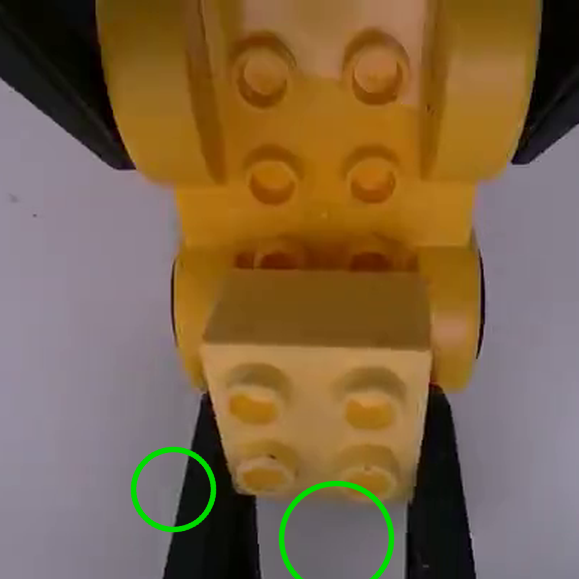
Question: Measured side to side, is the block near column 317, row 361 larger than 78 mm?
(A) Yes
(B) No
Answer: (B) No

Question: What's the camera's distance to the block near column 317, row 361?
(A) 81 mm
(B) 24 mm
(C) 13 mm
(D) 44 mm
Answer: (A) 81 mm

